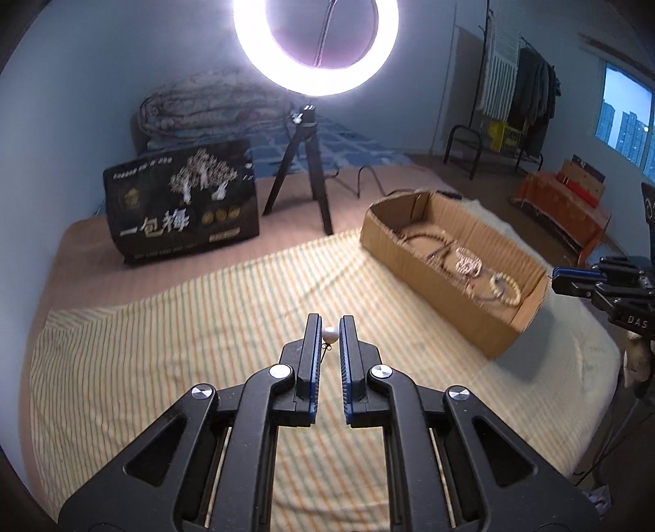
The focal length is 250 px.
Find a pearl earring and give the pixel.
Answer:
(330, 334)

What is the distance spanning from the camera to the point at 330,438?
17.8cm

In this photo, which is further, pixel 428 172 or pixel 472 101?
pixel 472 101

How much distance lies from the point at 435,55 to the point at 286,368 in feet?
7.661

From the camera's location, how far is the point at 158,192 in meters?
0.287

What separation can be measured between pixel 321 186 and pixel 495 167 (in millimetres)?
2614

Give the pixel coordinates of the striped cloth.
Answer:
[205, 311]

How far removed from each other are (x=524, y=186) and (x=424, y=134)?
1.000 metres

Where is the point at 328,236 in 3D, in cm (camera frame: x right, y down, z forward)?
(0.0, -3.6, 40.6)

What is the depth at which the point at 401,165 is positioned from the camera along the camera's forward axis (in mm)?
700

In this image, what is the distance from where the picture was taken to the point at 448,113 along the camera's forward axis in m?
1.828

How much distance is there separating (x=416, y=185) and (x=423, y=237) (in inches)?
10.06

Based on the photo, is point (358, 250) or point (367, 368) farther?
point (358, 250)

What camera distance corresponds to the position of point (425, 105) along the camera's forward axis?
1721 mm

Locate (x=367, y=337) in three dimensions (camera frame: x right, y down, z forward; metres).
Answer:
(0.043, 0.085, 0.261)

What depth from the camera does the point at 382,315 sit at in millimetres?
285

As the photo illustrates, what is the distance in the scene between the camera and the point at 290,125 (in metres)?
1.090

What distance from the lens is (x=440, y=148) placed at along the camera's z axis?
2.054m

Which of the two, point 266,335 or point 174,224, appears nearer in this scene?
point 266,335
